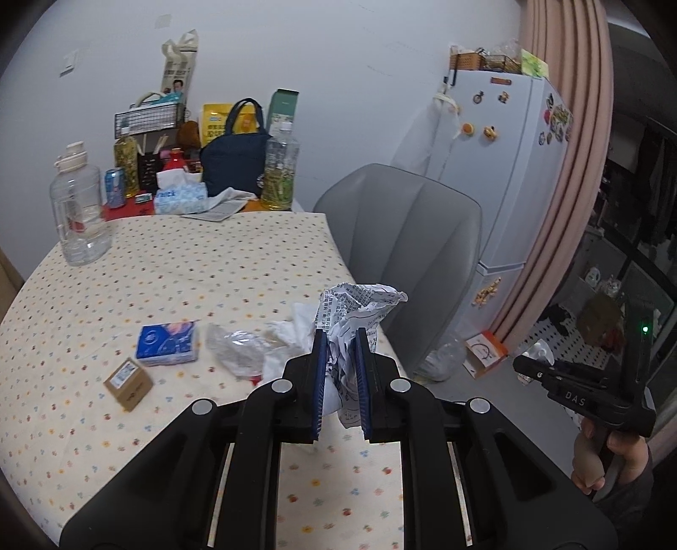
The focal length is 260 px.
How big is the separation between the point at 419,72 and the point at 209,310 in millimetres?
1295

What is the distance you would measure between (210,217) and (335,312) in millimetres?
534

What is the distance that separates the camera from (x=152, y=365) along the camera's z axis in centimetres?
22.3

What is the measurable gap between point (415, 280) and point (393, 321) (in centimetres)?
13.9

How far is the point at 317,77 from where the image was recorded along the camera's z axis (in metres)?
0.842

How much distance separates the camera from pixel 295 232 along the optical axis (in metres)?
0.567

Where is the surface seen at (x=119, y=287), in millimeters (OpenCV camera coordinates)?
(-351, 26, 306)

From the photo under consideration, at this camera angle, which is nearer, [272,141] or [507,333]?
[272,141]

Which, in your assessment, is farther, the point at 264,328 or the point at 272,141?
the point at 272,141

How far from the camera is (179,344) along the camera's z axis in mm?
235

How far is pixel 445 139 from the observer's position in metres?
1.045

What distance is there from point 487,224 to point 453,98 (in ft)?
2.090

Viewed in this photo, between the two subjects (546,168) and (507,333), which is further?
(507,333)

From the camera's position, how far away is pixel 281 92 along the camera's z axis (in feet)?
2.547

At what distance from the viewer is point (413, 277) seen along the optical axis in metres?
0.652

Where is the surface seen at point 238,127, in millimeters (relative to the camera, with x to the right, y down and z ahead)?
(-323, -463, 704)

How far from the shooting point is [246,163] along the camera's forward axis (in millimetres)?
642

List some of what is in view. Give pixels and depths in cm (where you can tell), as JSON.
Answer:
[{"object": "crumpled printed paper", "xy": [360, 309], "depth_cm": 12.9}, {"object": "fridge", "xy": [504, 169], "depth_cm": 82.8}, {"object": "navy bag", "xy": [235, 157], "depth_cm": 62.2}, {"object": "blue tissue pack", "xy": [167, 343], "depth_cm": 23.1}, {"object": "small cardboard box", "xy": [128, 384], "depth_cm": 17.1}, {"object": "jug", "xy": [78, 212]}]
